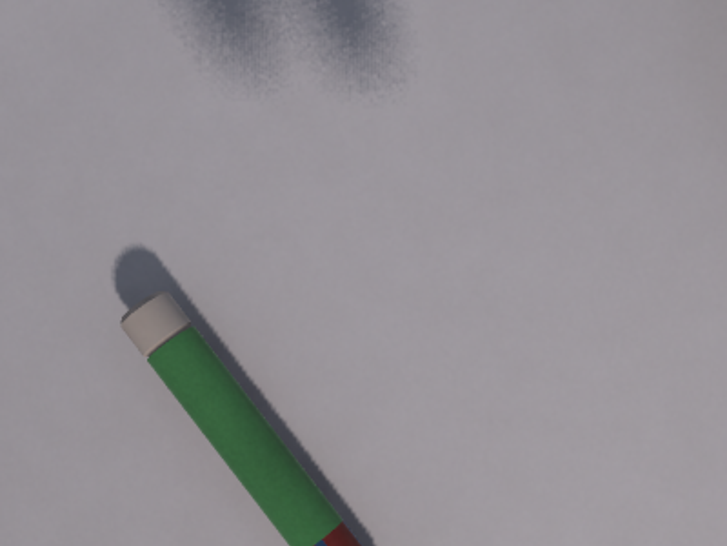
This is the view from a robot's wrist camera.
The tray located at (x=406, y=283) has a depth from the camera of 0.213 metres.
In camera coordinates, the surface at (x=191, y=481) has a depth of 0.222 metres.
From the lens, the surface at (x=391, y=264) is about 0.213 metres away.
